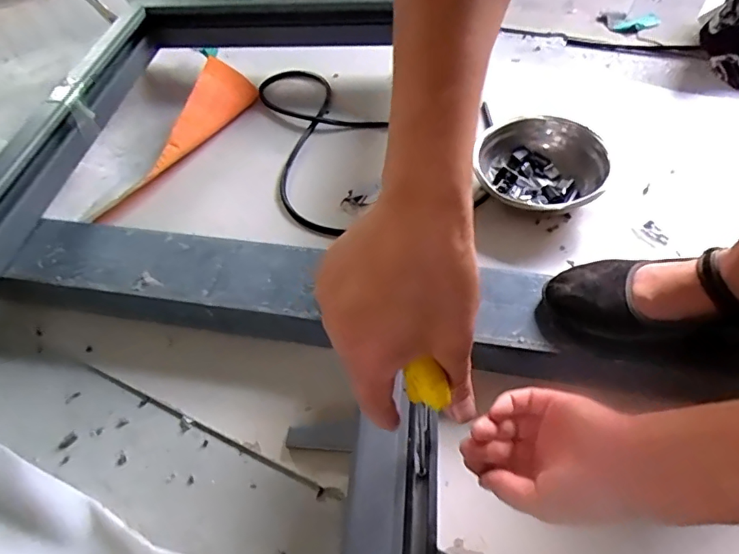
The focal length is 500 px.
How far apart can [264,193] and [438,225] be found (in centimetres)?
66.2

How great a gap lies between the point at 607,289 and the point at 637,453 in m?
0.231

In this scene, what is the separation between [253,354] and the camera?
56.9 centimetres

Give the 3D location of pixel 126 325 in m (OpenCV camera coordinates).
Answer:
(-0.294, 0.059, 0.603)

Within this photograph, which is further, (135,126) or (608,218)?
(135,126)

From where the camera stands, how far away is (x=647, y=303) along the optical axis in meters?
0.456

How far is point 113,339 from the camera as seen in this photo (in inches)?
23.53

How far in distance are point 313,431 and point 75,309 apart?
1.122 feet

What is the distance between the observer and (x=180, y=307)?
57.0 centimetres

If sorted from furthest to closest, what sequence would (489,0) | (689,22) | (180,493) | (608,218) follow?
(689,22) → (608,218) → (180,493) → (489,0)

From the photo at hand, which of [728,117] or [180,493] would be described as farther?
[728,117]

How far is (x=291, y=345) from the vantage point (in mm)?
565

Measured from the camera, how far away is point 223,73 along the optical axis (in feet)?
2.834

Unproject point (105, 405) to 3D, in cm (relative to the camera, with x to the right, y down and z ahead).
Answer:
(-29.2, 14.1, 55.0)

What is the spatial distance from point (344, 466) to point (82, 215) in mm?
547

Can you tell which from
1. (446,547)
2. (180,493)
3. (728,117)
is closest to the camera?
(446,547)

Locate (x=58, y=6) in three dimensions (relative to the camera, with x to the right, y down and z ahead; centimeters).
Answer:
(-79.2, -68.9, 126.9)

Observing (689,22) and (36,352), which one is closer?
(36,352)

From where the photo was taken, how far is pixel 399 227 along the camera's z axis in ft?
0.748

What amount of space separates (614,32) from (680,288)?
77.1 centimetres

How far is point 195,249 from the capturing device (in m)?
0.606

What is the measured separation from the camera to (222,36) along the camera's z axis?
35.70 inches

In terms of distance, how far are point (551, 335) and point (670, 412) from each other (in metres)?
0.214
